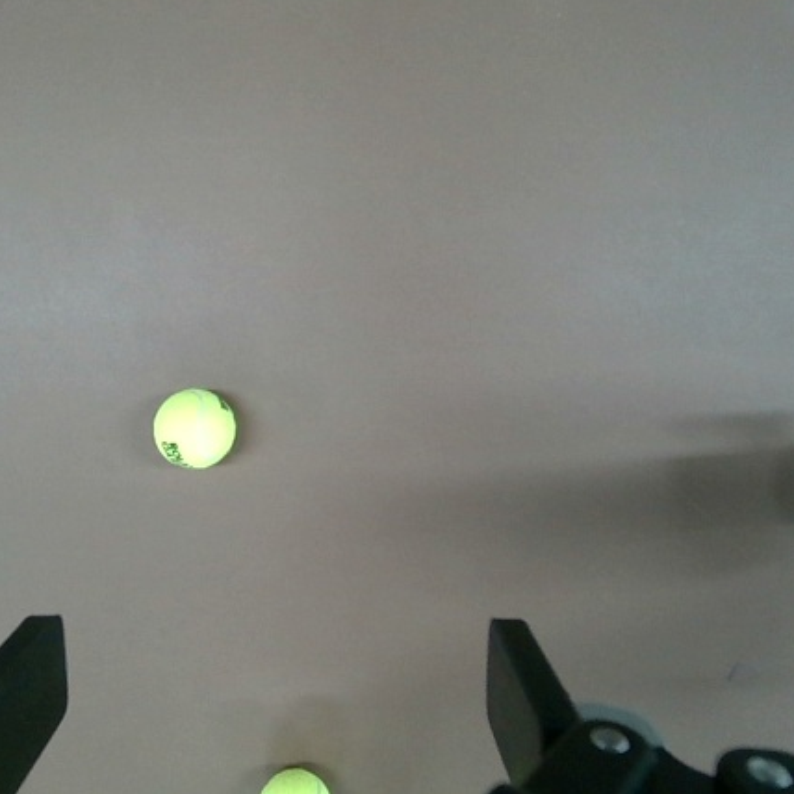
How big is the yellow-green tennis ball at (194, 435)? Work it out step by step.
Physical size: about 6.6 cm
Endpoints: (194, 388), (194, 468)
Apparent size = 468 - 388 = 80 px
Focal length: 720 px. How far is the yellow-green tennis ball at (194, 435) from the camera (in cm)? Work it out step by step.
Distance from the camera = focal length * physical size / apparent size = 720 * 6.6 / 80 = 59.4 cm
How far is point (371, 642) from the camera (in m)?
0.66
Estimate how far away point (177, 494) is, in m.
0.65
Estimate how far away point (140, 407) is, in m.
0.64
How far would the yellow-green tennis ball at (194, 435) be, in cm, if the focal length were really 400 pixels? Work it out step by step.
Distance from the camera = focal length * physical size / apparent size = 400 * 6.6 / 80 = 33.0 cm
